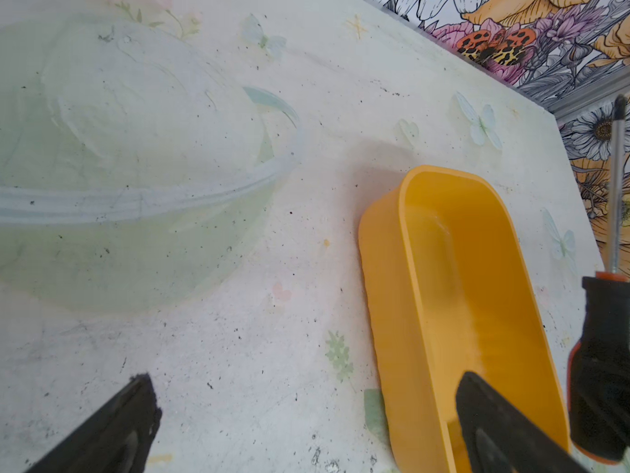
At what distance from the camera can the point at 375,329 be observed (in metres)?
0.260

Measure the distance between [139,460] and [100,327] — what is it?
0.359ft

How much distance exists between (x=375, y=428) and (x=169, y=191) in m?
0.226

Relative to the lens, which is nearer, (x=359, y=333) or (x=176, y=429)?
(x=176, y=429)

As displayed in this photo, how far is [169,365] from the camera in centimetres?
18.4

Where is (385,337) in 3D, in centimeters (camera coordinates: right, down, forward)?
(5.5, 7.3, 24.8)

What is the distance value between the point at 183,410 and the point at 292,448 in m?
0.076

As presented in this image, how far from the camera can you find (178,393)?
0.599 ft

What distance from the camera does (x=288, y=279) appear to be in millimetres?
238

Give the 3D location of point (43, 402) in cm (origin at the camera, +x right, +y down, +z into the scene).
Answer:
(-13.3, 7.5, 15.2)

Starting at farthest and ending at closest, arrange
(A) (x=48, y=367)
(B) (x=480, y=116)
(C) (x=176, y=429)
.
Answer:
1. (B) (x=480, y=116)
2. (C) (x=176, y=429)
3. (A) (x=48, y=367)

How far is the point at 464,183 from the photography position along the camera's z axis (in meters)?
0.297

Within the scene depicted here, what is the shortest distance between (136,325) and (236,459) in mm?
96

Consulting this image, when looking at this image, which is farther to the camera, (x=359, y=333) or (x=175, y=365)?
(x=359, y=333)

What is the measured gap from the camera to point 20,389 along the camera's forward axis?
0.488 ft

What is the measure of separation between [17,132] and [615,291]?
1.170ft

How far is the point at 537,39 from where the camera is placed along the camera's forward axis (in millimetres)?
512

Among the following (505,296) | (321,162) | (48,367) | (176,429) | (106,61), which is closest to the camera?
(48,367)

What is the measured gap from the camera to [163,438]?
174 millimetres

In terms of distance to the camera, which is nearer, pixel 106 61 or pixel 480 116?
pixel 106 61

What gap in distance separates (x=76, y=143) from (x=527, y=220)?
22.31 inches

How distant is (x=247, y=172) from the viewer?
0.792 feet

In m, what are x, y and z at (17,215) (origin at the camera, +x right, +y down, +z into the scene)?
(-0.160, -0.011, 0.162)
